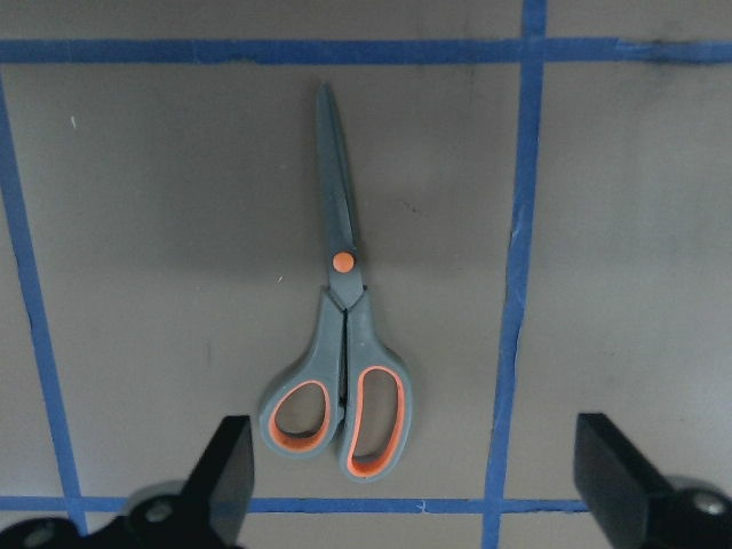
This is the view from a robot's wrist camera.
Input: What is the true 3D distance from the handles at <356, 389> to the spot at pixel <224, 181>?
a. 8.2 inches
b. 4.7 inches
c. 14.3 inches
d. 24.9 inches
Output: b
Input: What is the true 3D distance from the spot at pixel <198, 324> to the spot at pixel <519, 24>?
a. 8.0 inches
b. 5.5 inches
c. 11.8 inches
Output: a
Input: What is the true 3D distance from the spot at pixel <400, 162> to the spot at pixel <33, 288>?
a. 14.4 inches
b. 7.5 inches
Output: b
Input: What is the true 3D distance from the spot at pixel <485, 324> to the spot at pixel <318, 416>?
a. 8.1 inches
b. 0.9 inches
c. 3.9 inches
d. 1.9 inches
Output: c
